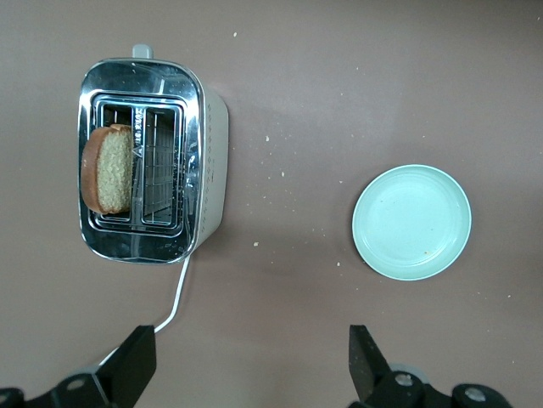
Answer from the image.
The gripper should point straight at the slice. How far must it move in each in-plane direction? Answer in cm.
17.7 to the left, then 9.8 up

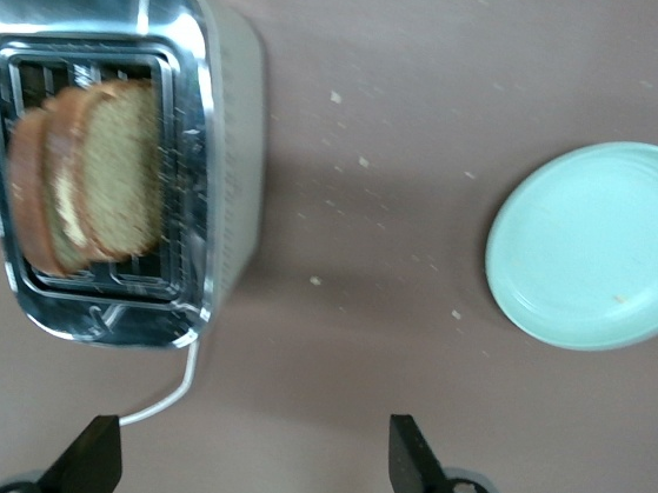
The gripper should point straight at the blue plate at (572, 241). How far must it move in each in-plane direction? Answer in cm.
28.2 to the right, then 4.9 up

